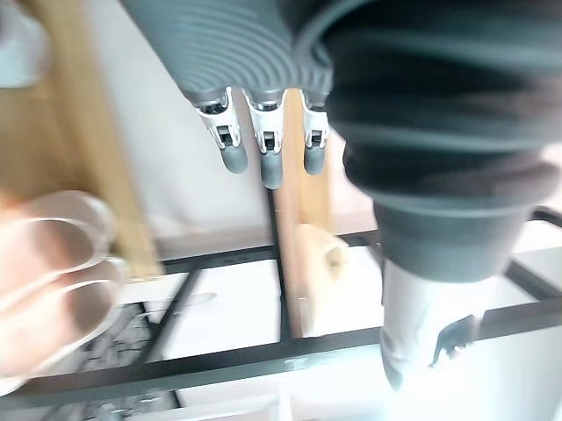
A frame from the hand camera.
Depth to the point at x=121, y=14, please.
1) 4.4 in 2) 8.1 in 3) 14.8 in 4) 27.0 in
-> 3) 14.8 in
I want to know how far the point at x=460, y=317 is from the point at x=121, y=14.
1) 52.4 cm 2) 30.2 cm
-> 1) 52.4 cm
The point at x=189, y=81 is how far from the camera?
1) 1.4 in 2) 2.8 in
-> 2) 2.8 in
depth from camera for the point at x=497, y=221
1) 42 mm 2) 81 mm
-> 1) 42 mm
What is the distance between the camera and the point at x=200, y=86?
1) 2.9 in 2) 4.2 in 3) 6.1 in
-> 1) 2.9 in
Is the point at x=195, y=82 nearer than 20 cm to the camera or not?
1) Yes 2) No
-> 1) Yes
